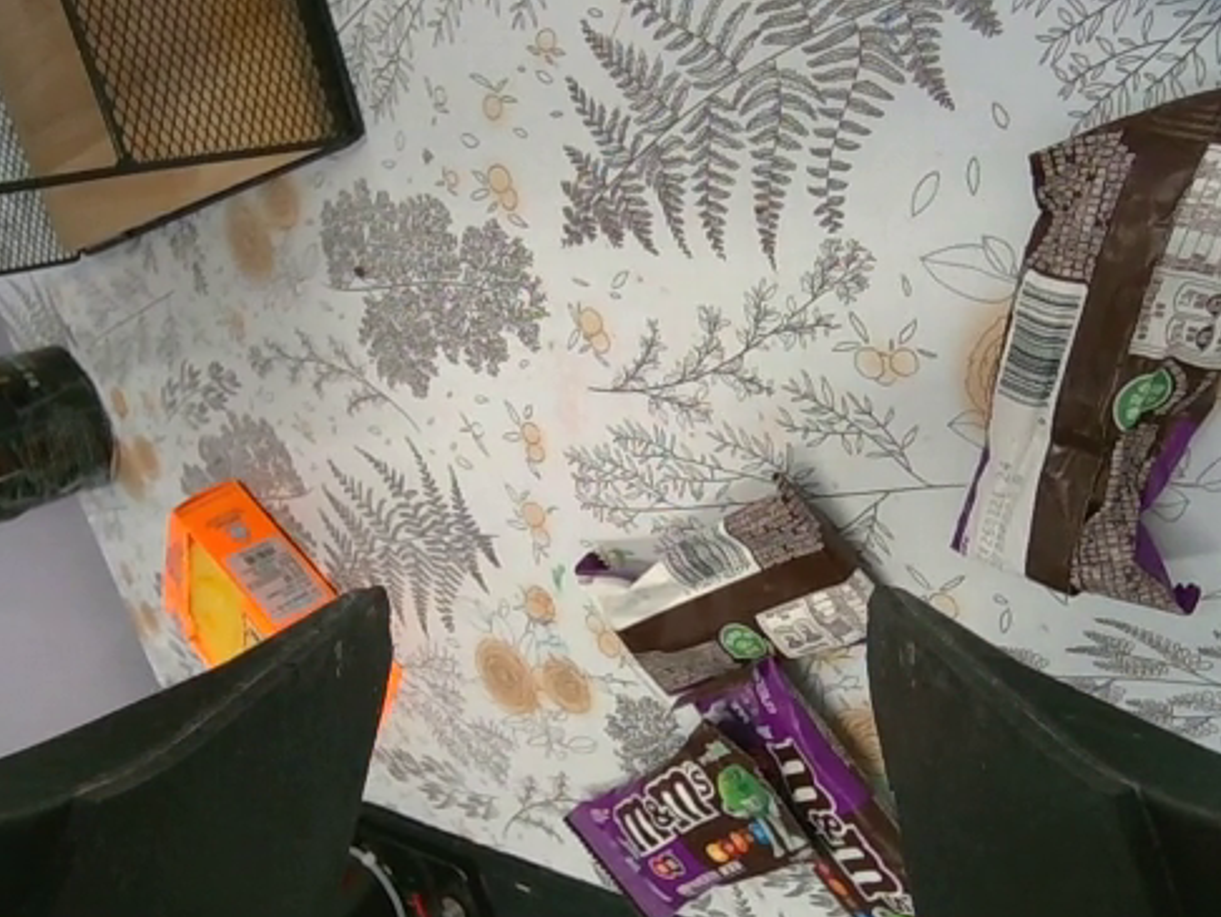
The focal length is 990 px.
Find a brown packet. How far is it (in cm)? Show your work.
Position in the image: (1172, 202)
Edge pixels: (1051, 585), (1201, 93)
Size in the image = √((1201 − 1051)² + (585 − 93)²) = 514 px
Actual size ≈ 11.2 cm
Depth = focal length × actual size / size in the image = 990 × 11.2 / 514 = 21.6 cm
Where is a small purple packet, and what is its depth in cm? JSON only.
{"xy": [697, 825], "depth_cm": 37.8}
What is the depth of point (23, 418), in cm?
61.4
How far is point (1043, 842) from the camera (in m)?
0.084
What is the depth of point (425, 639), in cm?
49.4
